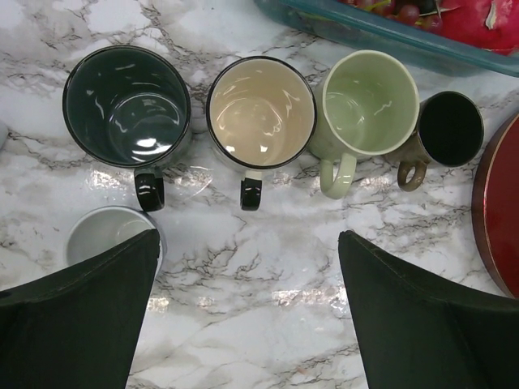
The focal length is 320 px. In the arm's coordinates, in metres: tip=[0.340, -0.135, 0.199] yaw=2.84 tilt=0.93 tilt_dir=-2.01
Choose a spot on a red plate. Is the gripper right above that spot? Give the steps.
Red plate: at (496, 185)
Going straight down, the gripper lands at: (224, 224)
Offset right in the image: about 0.324 m
Offset up in the image: about 0.043 m
Image right, in the arm's axes = (cos(yaw), sin(yaw)) = (cos(2.84), sin(2.84)) = (-0.955, 0.297)
Image up, in the arm's axes = (-sin(yaw), cos(yaw)) = (-0.297, -0.955)
Move = offset right * image right + offset up * image up = 0.324 * (-0.955, 0.297) + 0.043 * (-0.297, -0.955) = (-0.322, 0.055) m
Goal = tip + move = (0.340, -0.135) + (-0.322, 0.055) = (0.018, -0.080) m
Length of the move = sqrt((-0.322)^2 + 0.055^2) = 0.327 m
Lined up (within 0.02 m)? 0.327 >= 0.02, so no
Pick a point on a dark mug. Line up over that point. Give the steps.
Dark mug: at (126, 104)
Going straight down, the gripper lands at: (224, 224)
Offset right in the image: about -0.095 m
Offset up in the image: about 0.116 m
Image right, in the arm's axes = (cos(yaw), sin(yaw)) = (cos(2.84), sin(2.84)) = (-0.955, 0.297)
Image up, in the arm's axes = (-sin(yaw), cos(yaw)) = (-0.297, -0.955)
Move = offset right * image right + offset up * image up = -0.095 * (-0.955, 0.297) + 0.116 * (-0.297, -0.955) = (0.056, -0.139) m
Goal = tip + move = (0.340, -0.135) + (0.056, -0.139) = (0.396, -0.274) m
Length of the move = sqrt(0.056^2 + (-0.139)^2) = 0.150 m
Lined up already (within 0.02 m)? 0.150 >= 0.02, so no
